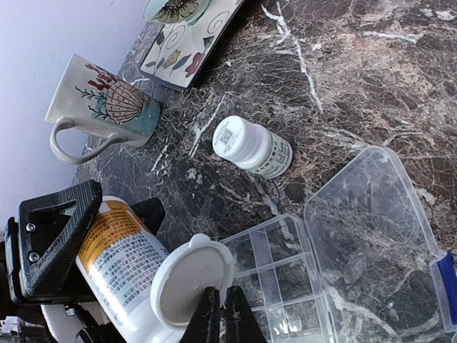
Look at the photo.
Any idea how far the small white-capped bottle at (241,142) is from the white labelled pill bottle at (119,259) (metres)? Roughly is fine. 0.09 metres
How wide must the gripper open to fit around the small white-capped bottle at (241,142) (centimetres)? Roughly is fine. 3 centimetres
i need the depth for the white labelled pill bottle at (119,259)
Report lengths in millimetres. 106 millimetres
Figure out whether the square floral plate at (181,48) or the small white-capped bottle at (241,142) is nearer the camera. the small white-capped bottle
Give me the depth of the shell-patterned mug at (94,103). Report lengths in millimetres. 246 millimetres
